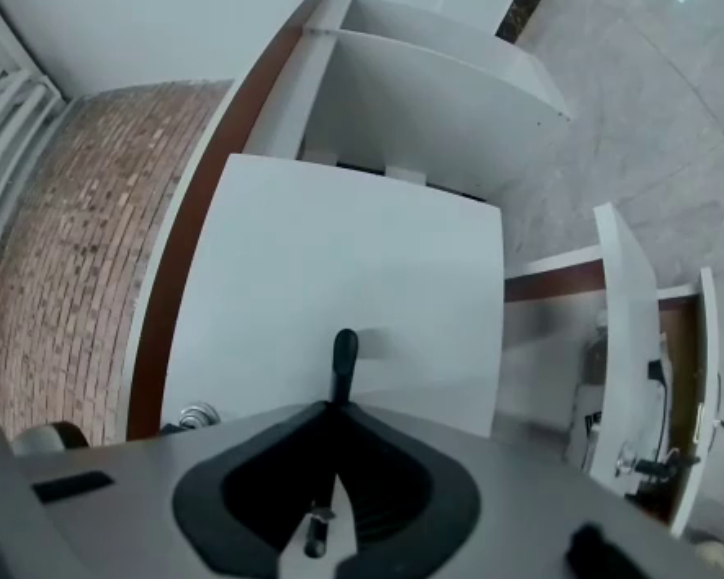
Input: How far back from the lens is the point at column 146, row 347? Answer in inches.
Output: 6.8
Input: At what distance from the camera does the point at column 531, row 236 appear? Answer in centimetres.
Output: 67.4
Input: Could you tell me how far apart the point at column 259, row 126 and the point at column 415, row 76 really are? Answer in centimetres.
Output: 42.8
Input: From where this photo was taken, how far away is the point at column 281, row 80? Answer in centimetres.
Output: 34.3
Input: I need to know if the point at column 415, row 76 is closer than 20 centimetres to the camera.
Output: No.
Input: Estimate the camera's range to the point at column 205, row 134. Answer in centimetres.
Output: 21.3
